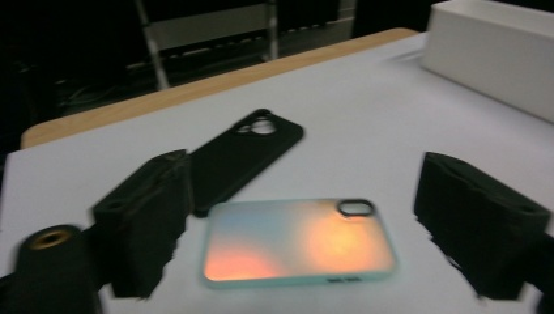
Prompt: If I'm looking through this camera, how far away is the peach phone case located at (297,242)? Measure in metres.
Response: 0.232

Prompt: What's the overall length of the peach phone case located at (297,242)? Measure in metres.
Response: 0.149

